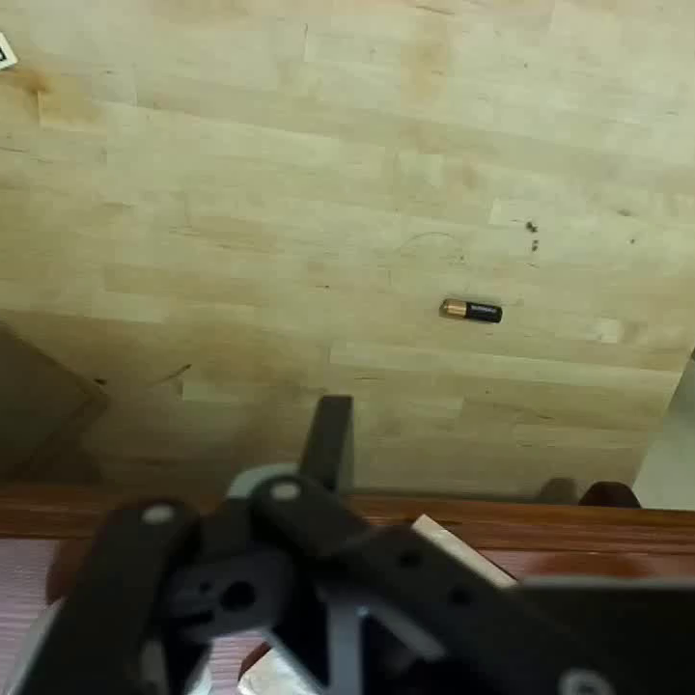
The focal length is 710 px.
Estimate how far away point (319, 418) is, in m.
0.144
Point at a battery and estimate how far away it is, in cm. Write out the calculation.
Position in the image: (471, 309)
Edge pixels: (439, 306), (503, 315)
Size in the image = sqrt((503 - 439)^2 + (315 - 306)^2) = 65 px
Actual size ≈ 5.5 cm
Depth = focal length * actual size / size in the image = 710 * 5.5 / 65 = 60.1 cm
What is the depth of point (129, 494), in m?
0.517
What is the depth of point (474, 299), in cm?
59.0
